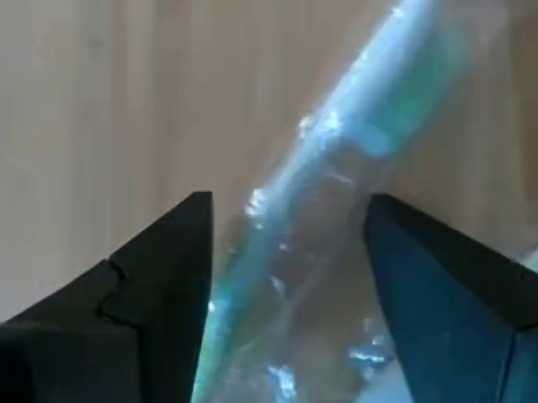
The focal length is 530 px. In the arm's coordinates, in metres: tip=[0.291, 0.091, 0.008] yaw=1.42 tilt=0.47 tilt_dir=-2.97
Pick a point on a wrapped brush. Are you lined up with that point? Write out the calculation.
Wrapped brush: at (347, 169)
Going straight down, the gripper lands at: (292, 226)
Gap right in the picture ≈ 0.012 m
Gap up in the picture ≈ 0.011 m
Picture right, in the arm's axes = (cos(yaw), sin(yaw)) = (cos(1.42), sin(1.42)) = (0.150, 0.989)
Picture up, in the arm's axes = (-sin(yaw), cos(yaw)) = (-0.989, 0.150)
Move = gap right × picture right + gap up × picture up = 0.012 × (0.150, 0.989) + 0.011 × (-0.989, 0.150) = (-0.009, 0.014) m
Target = tip + move = (0.291, 0.091) + (-0.009, 0.014) = (0.282, 0.105) m
Distance to move = √((-0.009)² + 0.014²) = 0.017 m
Lined up (within 0.02 m)? 0.017 < 0.02, so yes
